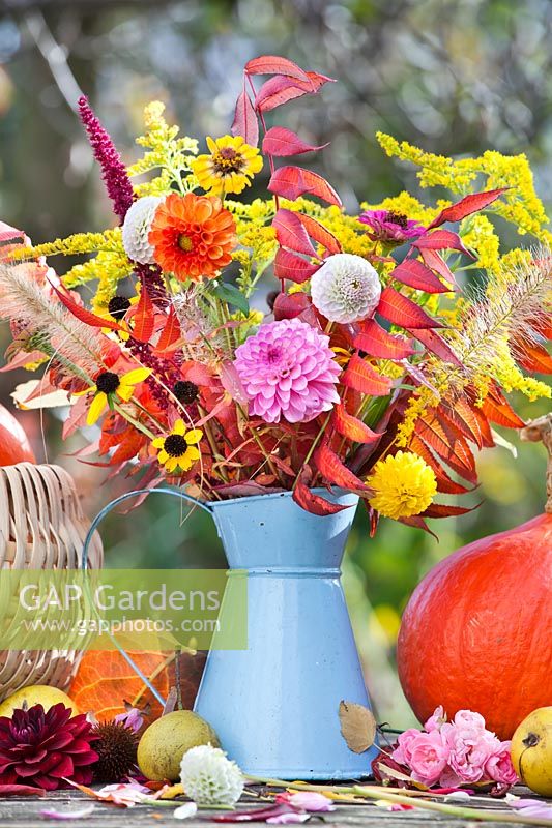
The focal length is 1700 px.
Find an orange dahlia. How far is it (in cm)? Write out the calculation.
Pixel: (193, 236)
Edge pixels: (168, 196), (215, 274)
Apparent size = √((215 − 168)² + (274 − 196)²) = 91 px
Real size ≈ 7.0 cm
Distance = focal length × real size / apparent size = 1700 × 7.0 / 91 = 130.8 cm
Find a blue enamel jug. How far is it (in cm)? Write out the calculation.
Pixel: (284, 641)
Edge pixels: (273, 494), (294, 777)
Apparent size = √((294 − 273)² + (777 − 494)²) = 284 px
Real size ≈ 22.4 cm
Distance = focal length × real size / apparent size = 1700 × 22.4 / 284 = 134.1 cm
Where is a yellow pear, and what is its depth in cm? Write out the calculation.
Pixel: (534, 750)
Edge pixels: (534, 710), (535, 793)
Apparent size = √((535 − 534)² + (793 − 710)²) = 83 px
Real size ≈ 6.1 cm
Distance = focal length × real size / apparent size = 1700 × 6.1 / 83 = 124.9 cm
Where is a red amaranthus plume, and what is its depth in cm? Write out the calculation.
Pixel: (108, 160)
Edge pixels: (83, 95), (123, 219)
Apparent size = √((123 − 83)² + (219 − 95)²) = 130 px
Real size ≈ 10.4 cm
Distance = focal length × real size / apparent size = 1700 × 10.4 / 130 = 136.0 cm
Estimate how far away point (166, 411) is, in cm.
135.1
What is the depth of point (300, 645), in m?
1.33
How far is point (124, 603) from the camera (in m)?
1.52
